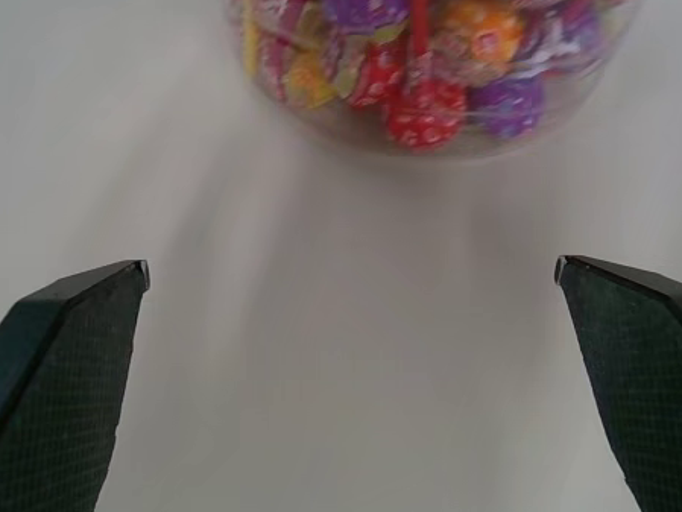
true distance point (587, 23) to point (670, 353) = 0.111 m.
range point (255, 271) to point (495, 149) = 0.084 m.
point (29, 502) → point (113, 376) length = 0.026 m.
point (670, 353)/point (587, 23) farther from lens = Point (587, 23).
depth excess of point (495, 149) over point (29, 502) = 0.125 m.
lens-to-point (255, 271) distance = 0.172 m.
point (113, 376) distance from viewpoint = 0.087 m.
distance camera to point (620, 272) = 0.090 m.
